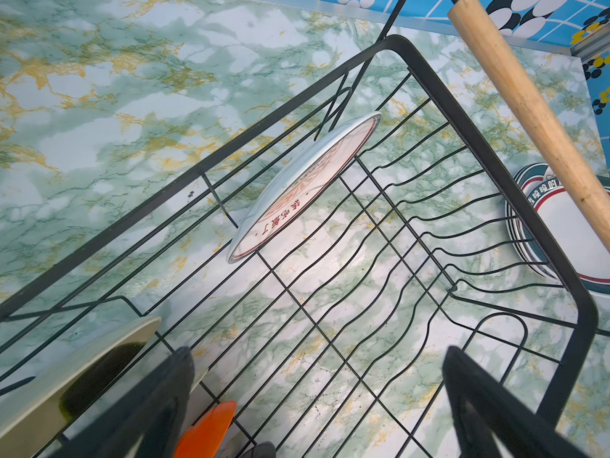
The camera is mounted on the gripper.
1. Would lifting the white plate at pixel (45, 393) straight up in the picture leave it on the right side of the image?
no
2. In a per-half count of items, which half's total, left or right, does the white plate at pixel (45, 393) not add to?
right
